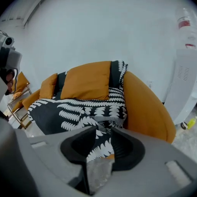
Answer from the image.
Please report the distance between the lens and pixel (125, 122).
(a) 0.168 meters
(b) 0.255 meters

b

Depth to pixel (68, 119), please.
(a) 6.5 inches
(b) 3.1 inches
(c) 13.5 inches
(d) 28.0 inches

c

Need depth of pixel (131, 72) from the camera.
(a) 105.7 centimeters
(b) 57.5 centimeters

b

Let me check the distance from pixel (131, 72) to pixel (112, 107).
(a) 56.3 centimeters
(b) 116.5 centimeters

a

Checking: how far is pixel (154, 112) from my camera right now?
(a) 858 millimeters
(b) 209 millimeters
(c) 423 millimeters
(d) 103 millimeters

d

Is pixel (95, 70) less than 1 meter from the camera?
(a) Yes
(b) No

a

